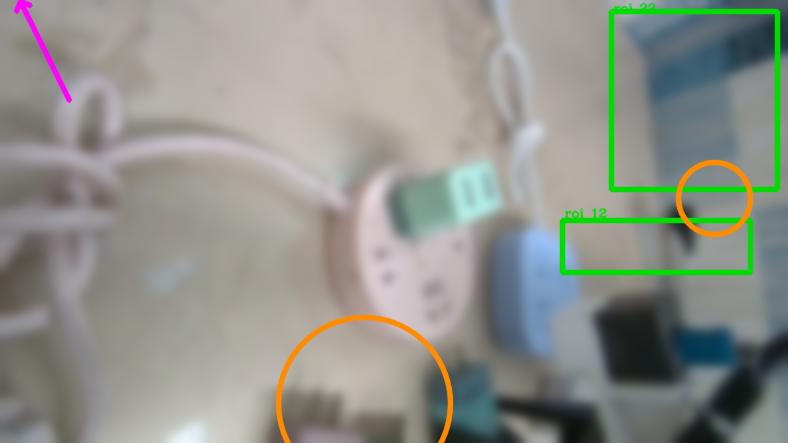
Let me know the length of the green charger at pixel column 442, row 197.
around 5.8 cm
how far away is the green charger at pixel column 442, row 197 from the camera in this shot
around 18.2 cm
